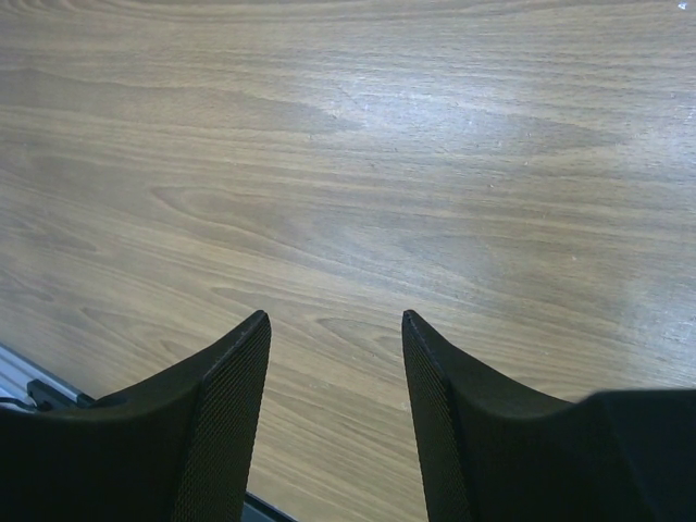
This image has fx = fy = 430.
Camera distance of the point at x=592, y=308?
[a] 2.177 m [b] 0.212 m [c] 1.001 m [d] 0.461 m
[b]
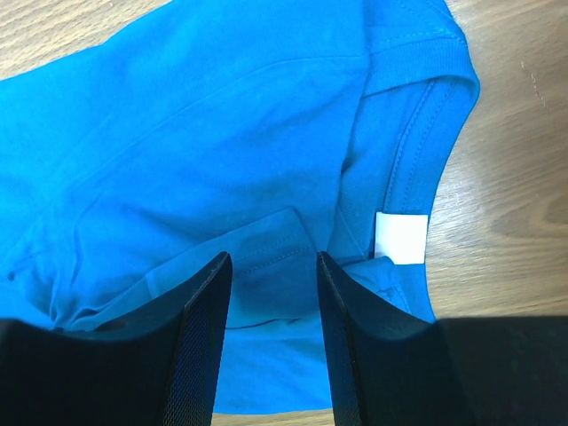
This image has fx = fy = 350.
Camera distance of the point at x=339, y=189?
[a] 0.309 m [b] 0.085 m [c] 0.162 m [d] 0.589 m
[c]
